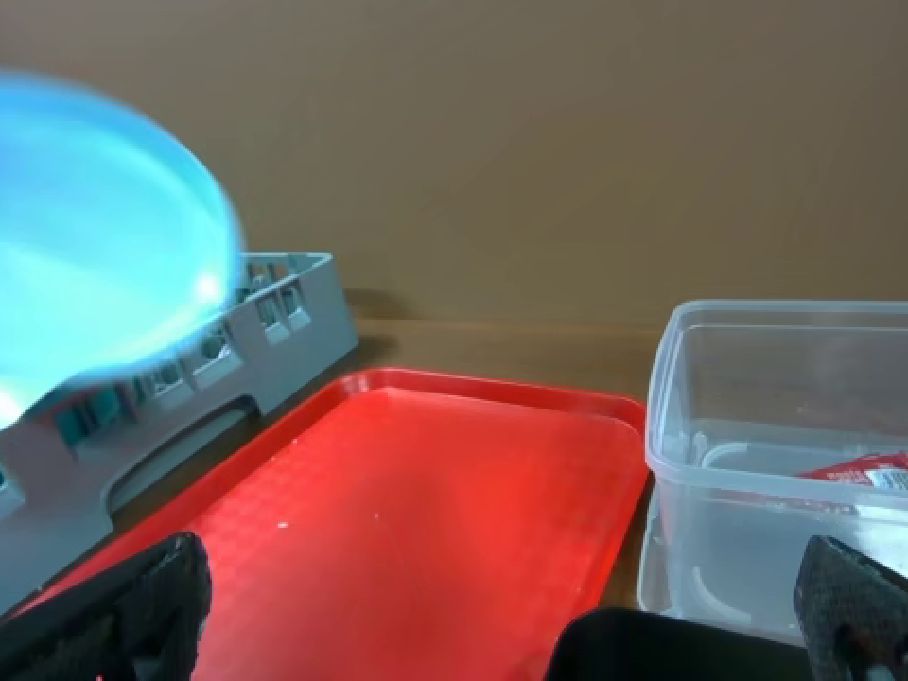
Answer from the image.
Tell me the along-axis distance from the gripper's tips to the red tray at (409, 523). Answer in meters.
Roughly 0.232 meters ahead of the tips.

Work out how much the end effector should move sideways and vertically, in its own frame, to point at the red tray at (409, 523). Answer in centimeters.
It's 6.1 centimeters left and 19.6 centimeters down.

